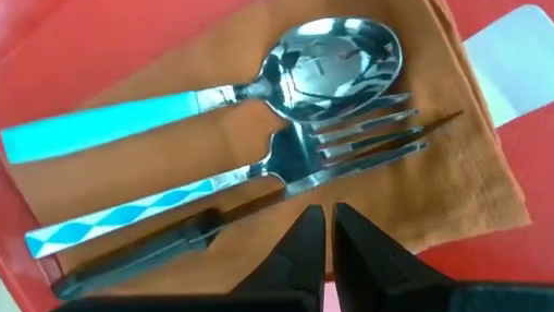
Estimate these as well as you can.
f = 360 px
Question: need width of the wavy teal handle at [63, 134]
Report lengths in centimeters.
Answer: 1.7 centimeters wide.

